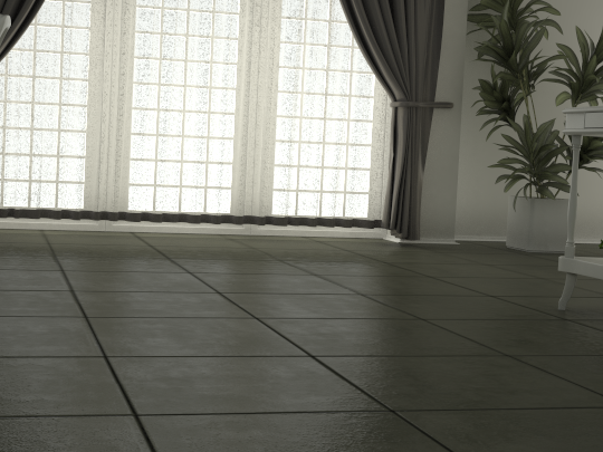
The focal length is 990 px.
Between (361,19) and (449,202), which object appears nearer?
(361,19)

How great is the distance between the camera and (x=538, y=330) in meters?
3.49

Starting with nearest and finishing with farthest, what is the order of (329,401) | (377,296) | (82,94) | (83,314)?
(329,401), (83,314), (377,296), (82,94)

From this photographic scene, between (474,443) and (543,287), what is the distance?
2.81m

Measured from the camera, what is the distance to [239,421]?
6.89ft

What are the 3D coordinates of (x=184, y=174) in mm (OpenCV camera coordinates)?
(-755, -332, 6342)

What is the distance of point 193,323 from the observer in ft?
10.6

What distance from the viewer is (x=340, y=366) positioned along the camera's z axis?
2709mm

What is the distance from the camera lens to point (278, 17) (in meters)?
6.44

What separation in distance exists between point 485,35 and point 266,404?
5481 millimetres

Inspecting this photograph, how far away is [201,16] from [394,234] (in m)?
1.92

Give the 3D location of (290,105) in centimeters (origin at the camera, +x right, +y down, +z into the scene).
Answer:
(-7, -79, 642)

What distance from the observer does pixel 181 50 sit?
6.23m

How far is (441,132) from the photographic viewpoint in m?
6.87

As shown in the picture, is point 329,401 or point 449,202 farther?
point 449,202

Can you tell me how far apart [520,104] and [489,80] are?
30cm

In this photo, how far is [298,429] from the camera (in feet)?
6.79

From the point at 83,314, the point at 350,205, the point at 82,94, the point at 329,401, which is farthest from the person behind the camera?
the point at 350,205

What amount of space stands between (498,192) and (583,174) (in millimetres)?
706

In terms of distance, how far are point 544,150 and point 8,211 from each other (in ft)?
11.2

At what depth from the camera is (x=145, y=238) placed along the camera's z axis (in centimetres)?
616

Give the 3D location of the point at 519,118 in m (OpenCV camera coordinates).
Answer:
(1.60, -0.79, 7.37)
